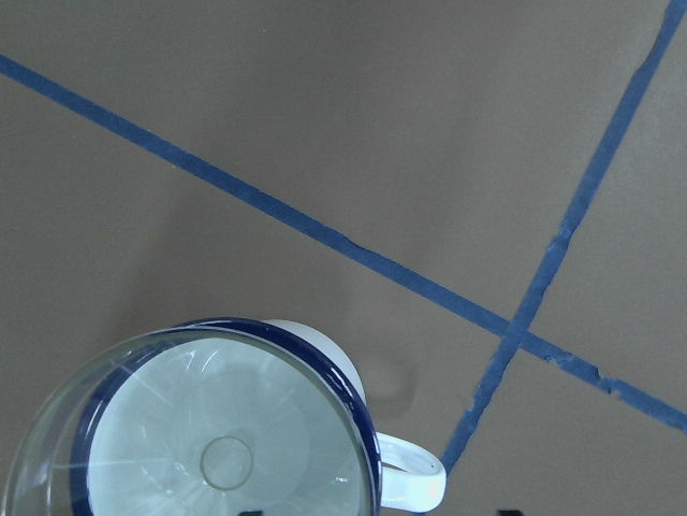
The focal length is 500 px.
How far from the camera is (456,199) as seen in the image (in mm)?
274

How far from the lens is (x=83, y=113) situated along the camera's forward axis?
289 mm

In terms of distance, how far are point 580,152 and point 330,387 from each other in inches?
7.50

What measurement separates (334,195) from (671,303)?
190 millimetres

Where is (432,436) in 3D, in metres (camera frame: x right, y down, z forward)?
(0.048, 0.095, 0.268)

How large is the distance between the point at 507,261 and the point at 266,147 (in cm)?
14.8

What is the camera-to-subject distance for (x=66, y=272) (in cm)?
28.5

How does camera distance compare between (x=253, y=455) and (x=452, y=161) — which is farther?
(x=452, y=161)

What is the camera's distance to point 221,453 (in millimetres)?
201

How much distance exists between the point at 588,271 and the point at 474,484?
0.129 metres

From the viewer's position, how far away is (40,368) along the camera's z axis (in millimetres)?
283

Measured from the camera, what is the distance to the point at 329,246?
0.908 ft

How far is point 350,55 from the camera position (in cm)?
28.2

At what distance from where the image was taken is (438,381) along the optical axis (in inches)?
10.61

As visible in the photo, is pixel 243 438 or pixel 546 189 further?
pixel 546 189

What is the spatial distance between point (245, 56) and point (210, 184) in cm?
7.6

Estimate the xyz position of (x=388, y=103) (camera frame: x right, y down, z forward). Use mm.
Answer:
(25, -88, 279)

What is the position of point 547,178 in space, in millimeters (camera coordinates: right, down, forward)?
(111, -44, 271)

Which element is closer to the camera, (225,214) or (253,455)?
(253,455)

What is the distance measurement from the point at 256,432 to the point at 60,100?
0.227m

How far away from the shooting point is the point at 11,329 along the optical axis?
28.5 centimetres
